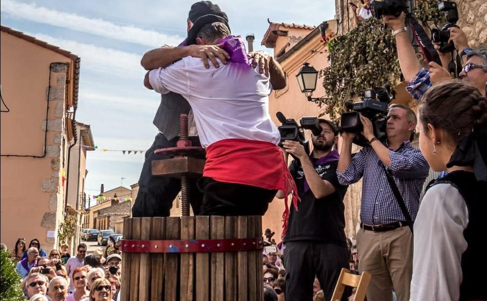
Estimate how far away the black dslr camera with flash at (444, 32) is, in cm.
362.3
